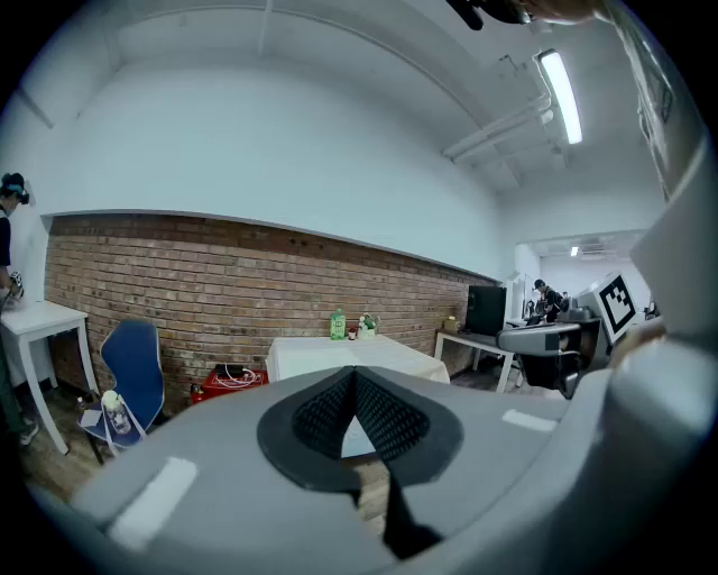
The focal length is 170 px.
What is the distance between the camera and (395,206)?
1.260 meters

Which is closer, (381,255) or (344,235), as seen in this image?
(344,235)

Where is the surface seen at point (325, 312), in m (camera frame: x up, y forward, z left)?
(-0.189, 1.142, 0.203)

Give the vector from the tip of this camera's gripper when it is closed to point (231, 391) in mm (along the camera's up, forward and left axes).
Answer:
(-498, 568, 651)

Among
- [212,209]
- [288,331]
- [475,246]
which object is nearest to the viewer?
[212,209]

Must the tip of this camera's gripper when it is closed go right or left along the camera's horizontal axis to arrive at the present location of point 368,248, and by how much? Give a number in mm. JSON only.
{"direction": "right", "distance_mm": 94}

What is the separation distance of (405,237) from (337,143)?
2.935ft

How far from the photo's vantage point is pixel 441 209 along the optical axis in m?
1.558

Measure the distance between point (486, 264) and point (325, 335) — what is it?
236.9 cm

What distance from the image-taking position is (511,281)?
97.92 inches

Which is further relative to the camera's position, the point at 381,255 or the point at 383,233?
the point at 381,255

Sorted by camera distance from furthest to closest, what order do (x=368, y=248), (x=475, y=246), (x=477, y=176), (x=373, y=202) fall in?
1. (x=477, y=176)
2. (x=475, y=246)
3. (x=368, y=248)
4. (x=373, y=202)

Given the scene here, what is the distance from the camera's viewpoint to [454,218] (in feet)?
5.487

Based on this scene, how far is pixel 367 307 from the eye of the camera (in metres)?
1.294

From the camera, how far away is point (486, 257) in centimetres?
206.6

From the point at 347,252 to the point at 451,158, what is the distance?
6.557 ft

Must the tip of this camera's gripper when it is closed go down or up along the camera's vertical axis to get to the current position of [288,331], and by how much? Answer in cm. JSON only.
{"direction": "down", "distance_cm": 24.6}

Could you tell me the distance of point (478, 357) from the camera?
215.3cm

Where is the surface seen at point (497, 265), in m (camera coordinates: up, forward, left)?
(0.325, 2.300, -2.338)

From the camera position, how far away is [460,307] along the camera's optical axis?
1938 mm

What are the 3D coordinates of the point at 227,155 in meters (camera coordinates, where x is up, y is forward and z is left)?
(0.765, 0.704, 0.754)

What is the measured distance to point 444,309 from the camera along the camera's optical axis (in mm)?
1768

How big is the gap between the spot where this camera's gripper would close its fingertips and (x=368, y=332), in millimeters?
1083

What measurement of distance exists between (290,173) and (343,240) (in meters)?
0.550

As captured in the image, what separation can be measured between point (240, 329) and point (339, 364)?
690mm

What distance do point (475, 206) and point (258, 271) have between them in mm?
2702

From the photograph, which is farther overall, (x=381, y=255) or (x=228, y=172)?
(x=381, y=255)
